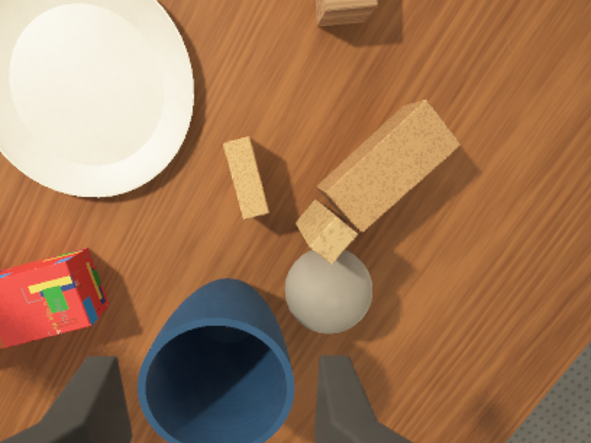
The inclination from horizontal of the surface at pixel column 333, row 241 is 0°.
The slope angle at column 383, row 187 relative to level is 0°.
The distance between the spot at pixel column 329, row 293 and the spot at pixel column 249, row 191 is 9.0 cm.
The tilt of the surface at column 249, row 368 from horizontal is 81°.
